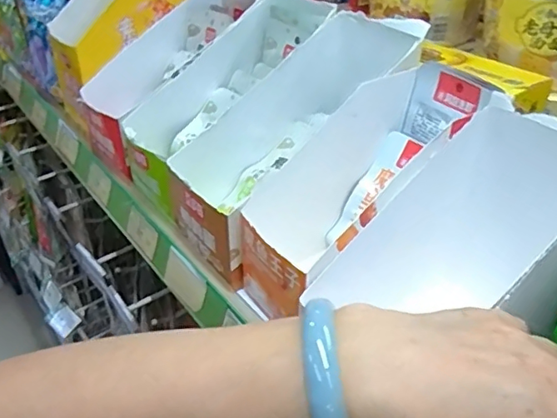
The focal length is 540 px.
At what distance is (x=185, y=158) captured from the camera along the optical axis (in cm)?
45.9

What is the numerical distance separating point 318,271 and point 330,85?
24.0 centimetres

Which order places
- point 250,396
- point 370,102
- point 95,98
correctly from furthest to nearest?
point 95,98 → point 370,102 → point 250,396

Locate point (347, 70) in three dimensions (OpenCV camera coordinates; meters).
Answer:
(0.066, -0.133, 0.516)

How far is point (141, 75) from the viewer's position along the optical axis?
628mm

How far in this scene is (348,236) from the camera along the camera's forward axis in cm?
34.4

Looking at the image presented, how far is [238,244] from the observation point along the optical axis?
1.339 ft

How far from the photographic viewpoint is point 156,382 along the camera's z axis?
225 mm

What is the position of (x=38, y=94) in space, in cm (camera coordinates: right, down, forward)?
(-34.1, -16.3, 75.6)

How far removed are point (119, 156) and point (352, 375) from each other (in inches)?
16.02

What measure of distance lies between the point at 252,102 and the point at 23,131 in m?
0.62

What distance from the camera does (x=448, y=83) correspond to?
0.41 m

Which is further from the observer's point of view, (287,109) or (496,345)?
(287,109)

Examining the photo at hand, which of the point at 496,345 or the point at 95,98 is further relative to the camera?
the point at 95,98

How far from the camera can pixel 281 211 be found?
41.9 centimetres

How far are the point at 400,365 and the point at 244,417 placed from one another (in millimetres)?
66

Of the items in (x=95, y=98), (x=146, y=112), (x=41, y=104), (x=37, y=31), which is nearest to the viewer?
(x=146, y=112)

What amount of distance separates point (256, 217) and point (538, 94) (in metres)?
0.26

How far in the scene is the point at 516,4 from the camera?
0.47m

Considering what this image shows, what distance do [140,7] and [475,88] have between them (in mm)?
380

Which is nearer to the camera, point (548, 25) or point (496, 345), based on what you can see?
point (496, 345)

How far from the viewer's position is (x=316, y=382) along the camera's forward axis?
0.21 meters

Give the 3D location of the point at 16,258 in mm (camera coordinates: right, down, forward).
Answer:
(-918, 173, 1874)
